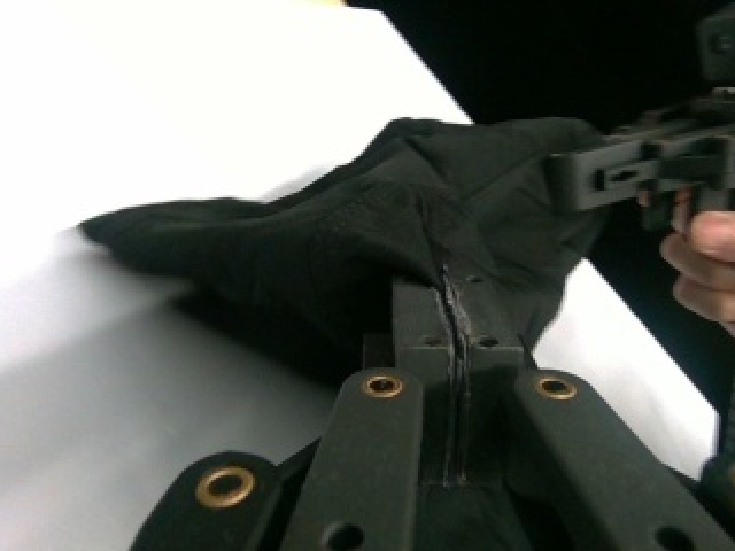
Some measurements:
[request] From where this photo was taken, how far away is point [722, 159]?
[reply] 18.6 centimeters or so.
[request] From this vantage point, how far off is point [74, 464]?
[reply] Looks like 14.8 centimeters.
[request] Give the depth of point [182, 67] relative to the camera.
[reply] It's roughly 27.9 centimeters from the lens.
